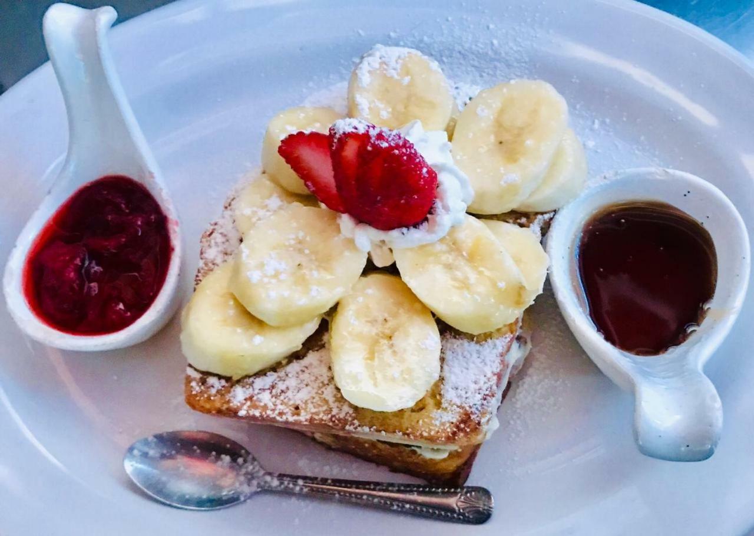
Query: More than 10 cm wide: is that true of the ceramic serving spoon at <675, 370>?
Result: Nope.
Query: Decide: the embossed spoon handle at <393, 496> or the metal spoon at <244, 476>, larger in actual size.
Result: The metal spoon.
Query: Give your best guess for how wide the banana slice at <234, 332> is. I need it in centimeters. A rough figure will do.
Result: 4 cm.
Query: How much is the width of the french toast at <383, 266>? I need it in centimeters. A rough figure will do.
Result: 11 cm.
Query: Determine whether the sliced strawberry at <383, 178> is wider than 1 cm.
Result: Yep.
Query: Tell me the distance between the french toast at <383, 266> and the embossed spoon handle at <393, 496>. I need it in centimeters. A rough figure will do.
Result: 9 cm.
